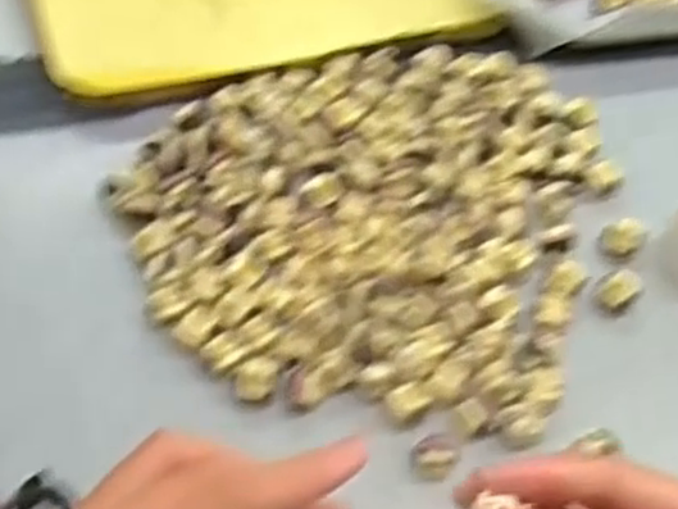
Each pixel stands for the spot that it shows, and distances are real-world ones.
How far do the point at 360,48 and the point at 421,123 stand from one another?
0.054m

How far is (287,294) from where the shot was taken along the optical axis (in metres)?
0.397

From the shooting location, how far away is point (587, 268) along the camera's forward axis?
42.8cm

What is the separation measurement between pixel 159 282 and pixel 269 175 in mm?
73

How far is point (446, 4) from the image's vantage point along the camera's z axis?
488mm

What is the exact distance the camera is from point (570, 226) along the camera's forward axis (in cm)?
42.5

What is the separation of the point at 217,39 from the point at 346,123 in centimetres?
8.5

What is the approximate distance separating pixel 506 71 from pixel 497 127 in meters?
0.037

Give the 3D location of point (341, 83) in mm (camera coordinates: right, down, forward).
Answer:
(1, -81, 459)

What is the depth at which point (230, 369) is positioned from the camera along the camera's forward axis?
37.9 cm

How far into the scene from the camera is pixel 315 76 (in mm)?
462

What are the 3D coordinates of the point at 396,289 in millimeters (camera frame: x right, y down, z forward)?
(24, 15, 392)

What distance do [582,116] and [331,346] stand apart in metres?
0.173

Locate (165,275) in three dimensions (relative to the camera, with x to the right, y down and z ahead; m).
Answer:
(-0.071, 0.009, 0.396)

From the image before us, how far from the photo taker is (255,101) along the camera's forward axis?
451mm

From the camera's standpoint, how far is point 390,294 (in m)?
0.389

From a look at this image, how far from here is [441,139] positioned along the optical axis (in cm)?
44.7
